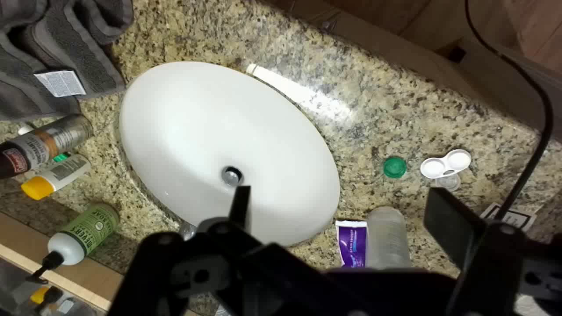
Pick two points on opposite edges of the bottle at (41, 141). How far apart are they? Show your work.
Actual size ≈ 5.4 cm
Opposite edges: (36, 128), (48, 159)
Size in pixels = sqrt((48 - 36)^2 + (159 - 128)^2) = 33 px
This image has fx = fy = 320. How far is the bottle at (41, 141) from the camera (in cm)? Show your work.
Distance from the camera = focal length * actual size / size in pixels = 320 * 5.4 / 33 = 52.4 cm
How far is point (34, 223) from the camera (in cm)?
67.9
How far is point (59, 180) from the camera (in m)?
0.577
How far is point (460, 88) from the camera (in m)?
0.436
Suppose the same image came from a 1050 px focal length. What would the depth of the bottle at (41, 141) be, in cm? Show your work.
Distance from the camera = focal length * actual size / size in pixels = 1050 * 5.4 / 33 = 171.8 cm
